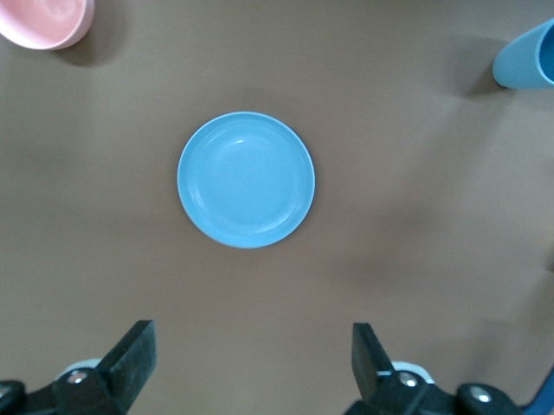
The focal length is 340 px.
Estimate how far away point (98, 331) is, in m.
0.576
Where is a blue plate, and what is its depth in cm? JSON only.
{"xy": [247, 177], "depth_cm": 50.0}
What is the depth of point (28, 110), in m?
0.491
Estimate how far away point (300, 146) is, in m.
0.472
